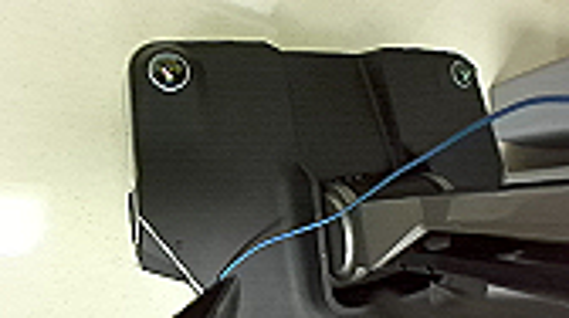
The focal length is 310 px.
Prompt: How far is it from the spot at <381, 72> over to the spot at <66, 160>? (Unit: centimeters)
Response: Approx. 64.0 centimeters.

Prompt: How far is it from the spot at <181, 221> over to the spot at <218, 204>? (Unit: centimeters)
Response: Approx. 5.1 centimeters.

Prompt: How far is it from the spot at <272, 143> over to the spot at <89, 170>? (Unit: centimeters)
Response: Approx. 43.0 centimeters.

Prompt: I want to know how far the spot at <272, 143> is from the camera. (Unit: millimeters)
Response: Approx. 445 millimeters.

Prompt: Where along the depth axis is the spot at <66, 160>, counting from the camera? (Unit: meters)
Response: Approx. 0.623 meters.

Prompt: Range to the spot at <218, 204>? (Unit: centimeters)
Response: Approx. 40.9 centimeters.

